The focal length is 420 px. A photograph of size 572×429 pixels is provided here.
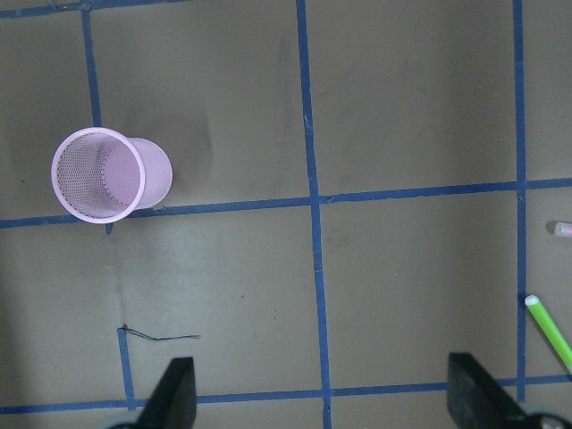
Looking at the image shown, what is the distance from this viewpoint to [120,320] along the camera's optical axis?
1.682ft

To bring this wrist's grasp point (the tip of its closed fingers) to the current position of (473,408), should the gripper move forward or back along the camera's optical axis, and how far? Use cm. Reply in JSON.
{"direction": "back", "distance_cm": 3.5}

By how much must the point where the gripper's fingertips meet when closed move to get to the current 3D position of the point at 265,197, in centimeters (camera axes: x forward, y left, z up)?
(33.0, 3.8, 7.8)

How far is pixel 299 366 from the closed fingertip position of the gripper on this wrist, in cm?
37.6

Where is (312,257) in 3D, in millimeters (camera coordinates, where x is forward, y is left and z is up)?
(497, -29, -52)

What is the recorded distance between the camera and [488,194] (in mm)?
482

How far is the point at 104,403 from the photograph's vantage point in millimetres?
526

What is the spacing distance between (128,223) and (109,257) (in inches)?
1.91

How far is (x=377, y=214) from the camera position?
1.602 ft

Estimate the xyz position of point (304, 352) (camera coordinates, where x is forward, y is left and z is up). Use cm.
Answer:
(51.0, -2.0, -17.0)

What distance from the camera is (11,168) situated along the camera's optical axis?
49.4cm

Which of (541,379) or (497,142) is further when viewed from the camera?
(541,379)

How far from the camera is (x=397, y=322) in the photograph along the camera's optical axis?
0.503 metres

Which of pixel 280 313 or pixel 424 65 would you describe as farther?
pixel 280 313

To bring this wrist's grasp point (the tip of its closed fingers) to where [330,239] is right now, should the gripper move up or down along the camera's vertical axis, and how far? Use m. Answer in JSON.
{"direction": "up", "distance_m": 0.029}

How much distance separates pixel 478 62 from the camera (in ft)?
1.525

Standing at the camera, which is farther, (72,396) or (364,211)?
(72,396)

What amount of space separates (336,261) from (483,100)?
0.248m

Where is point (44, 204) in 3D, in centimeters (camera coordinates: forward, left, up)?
(49.8, 29.2, 1.2)

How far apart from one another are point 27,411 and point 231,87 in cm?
48.7

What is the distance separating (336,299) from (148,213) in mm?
247

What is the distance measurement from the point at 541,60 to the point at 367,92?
19.6 cm

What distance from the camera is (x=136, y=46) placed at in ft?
1.553

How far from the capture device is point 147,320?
512 millimetres

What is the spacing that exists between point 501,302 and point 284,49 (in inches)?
15.40
